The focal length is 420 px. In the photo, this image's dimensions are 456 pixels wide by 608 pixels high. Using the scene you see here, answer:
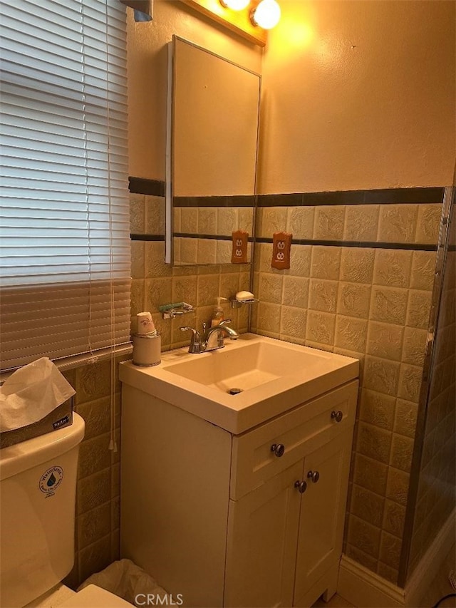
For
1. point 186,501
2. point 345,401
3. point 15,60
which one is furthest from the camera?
point 345,401

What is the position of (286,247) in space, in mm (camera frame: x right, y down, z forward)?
(229, -222, 1652)

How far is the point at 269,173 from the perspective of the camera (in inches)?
66.3

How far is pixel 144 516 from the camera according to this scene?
137 cm

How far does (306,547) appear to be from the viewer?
4.60ft

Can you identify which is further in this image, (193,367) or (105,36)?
(193,367)

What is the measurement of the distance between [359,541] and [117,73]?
179cm

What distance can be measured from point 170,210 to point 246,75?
0.64 meters

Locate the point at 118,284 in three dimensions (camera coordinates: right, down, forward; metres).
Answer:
(-0.34, -0.06, 1.31)

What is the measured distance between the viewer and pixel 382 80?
1.35m

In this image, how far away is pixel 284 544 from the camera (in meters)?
1.30

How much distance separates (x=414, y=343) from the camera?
136 centimetres

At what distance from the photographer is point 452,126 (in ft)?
4.07

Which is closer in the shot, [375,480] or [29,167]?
[29,167]

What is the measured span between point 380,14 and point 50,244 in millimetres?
1247

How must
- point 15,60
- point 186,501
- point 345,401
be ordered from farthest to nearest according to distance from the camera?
point 345,401
point 186,501
point 15,60

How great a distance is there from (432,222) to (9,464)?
131 cm

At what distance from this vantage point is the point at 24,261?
1.10 meters

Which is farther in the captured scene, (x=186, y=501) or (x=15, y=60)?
(x=186, y=501)

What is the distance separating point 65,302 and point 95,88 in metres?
0.61

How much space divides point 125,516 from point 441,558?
52.5 inches

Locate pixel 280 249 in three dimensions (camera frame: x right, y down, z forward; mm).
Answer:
(209, -219, 1672)

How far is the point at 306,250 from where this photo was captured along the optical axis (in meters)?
1.60
